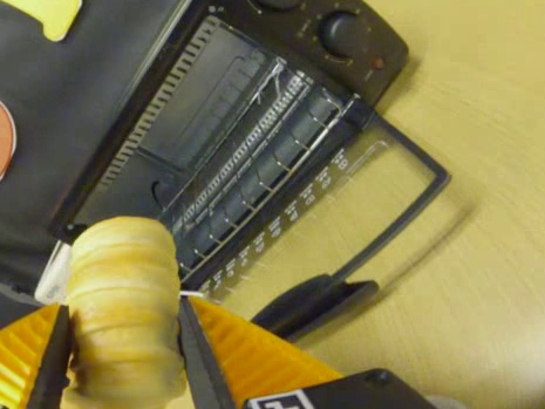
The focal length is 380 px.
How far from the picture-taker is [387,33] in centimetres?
24.8

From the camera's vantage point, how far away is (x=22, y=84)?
0.584 m

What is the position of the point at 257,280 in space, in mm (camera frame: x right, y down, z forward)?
(-10, 76, 336)

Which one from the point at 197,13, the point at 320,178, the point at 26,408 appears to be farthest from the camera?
the point at 320,178

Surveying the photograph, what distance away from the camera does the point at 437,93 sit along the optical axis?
0.262 meters

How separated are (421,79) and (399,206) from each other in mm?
121

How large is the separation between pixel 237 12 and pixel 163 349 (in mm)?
221

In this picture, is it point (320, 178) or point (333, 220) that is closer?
point (333, 220)

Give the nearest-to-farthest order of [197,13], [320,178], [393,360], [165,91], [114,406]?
[114,406], [393,360], [197,13], [165,91], [320,178]

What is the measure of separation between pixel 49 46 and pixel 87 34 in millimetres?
82

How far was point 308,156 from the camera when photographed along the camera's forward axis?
0.321 m

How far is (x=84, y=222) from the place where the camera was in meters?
0.310

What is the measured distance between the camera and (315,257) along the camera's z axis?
29.5cm

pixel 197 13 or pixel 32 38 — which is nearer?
pixel 197 13

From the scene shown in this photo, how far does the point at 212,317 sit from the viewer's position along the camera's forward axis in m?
0.132

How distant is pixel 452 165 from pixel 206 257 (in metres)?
0.241

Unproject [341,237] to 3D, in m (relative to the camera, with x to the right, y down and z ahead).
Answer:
(0.053, 0.028, 0.284)

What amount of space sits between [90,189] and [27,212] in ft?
1.935

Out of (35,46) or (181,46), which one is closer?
(181,46)

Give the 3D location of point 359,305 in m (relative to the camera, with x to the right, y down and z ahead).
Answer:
(0.060, 0.072, 0.235)

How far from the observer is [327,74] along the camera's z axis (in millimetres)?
261

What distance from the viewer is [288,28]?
0.231 metres
